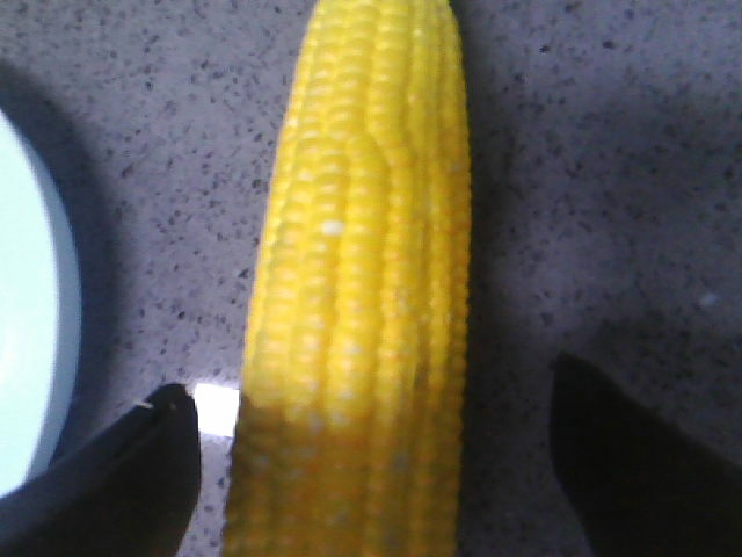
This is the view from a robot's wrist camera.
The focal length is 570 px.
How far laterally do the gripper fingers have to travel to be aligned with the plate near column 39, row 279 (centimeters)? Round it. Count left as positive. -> 10
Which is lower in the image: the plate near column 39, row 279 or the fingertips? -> the fingertips
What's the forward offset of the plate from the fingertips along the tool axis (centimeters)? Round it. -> 5
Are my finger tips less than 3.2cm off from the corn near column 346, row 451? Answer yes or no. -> yes
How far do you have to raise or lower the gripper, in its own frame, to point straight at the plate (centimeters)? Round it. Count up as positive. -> 1
